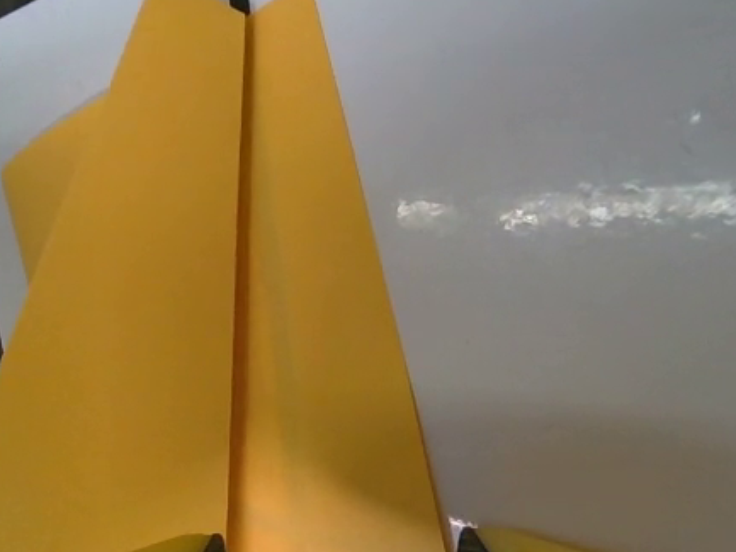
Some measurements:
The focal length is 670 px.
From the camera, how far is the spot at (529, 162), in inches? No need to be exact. Depth: 3 in.
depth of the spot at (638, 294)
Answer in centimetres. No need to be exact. I'd say 7 cm.
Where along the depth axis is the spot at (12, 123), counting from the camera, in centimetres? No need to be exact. About 14 cm from the camera.
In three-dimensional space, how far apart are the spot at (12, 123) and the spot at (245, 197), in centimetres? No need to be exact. 7 cm
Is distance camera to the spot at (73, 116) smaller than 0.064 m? Nope.
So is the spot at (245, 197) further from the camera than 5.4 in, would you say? Nope.
